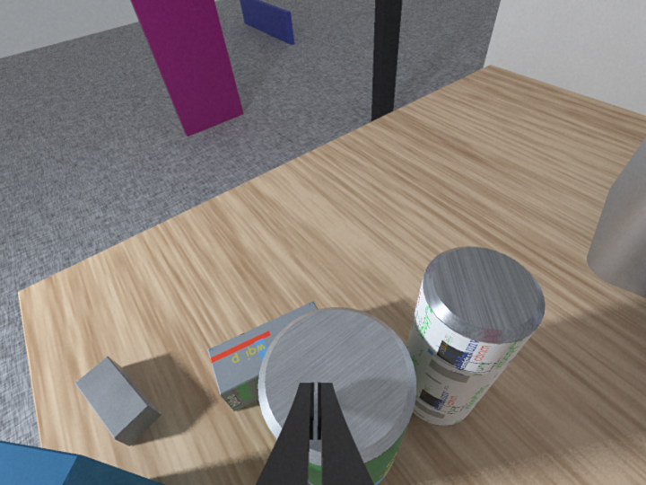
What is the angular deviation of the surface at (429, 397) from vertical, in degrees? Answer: approximately 0 degrees
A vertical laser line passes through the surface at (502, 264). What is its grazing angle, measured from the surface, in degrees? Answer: approximately 90 degrees
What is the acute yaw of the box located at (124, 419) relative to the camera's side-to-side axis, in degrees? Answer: approximately 39 degrees
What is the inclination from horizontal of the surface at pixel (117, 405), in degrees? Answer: approximately 0 degrees
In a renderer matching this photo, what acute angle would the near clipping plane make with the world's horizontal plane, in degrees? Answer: approximately 42 degrees
